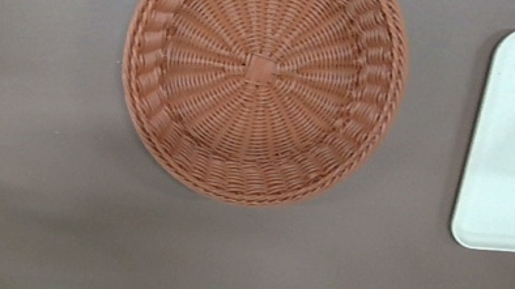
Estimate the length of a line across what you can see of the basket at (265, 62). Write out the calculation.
Real size ≈ 28.8 cm
Edges: (138, 9), (392, 115)
Apparent size = √((392 - 138)² + (115 - 9)²) = 275 px
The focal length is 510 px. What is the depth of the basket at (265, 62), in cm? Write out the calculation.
Distance from the camera = focal length × real size / apparent size = 510 × 28.8 / 275 = 53.4 cm
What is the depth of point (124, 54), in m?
0.525
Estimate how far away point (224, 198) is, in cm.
57.1
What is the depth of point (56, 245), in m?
0.651
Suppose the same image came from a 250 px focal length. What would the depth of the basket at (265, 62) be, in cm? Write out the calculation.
Distance from the camera = focal length × real size / apparent size = 250 × 28.8 / 275 = 26.2 cm
